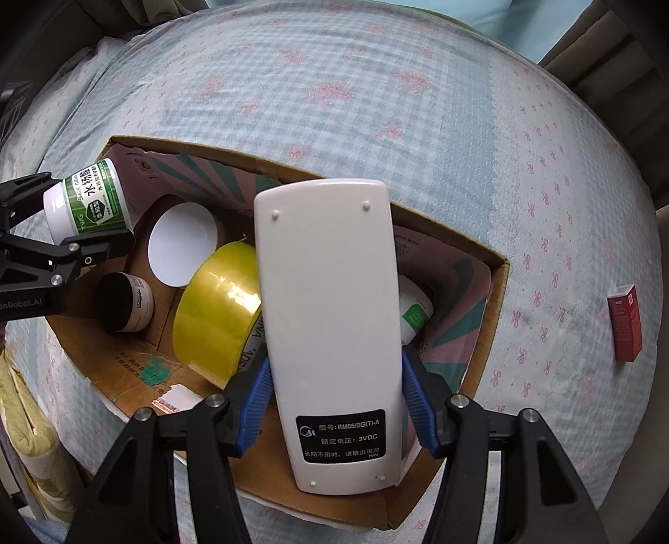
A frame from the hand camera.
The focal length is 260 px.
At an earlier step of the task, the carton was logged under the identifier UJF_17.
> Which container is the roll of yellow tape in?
The roll of yellow tape is in the open cardboard box.
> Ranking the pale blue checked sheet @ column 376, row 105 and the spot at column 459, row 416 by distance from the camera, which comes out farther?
the pale blue checked sheet @ column 376, row 105
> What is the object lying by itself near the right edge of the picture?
A small red box.
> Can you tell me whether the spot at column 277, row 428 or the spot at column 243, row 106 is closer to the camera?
the spot at column 277, row 428
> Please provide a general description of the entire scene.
Two black robotic grippers are working above a patterned fabric surface, one holding a white device with a black label and the other holding a white and green container. Beneath them is an open carton holding several assorted items, and another item lies apart from it on the fabric.
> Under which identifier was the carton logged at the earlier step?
UJF_17
